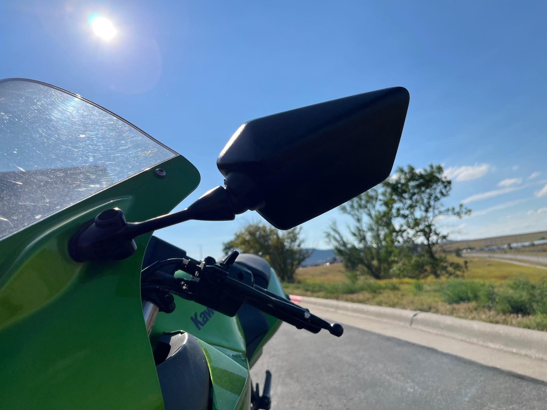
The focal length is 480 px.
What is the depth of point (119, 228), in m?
0.390
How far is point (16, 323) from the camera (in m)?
0.349
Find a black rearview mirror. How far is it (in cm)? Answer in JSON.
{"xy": [279, 169], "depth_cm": 40.2}
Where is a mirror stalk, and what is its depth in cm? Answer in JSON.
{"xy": [124, 232], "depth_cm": 39.0}
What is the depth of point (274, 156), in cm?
39.4
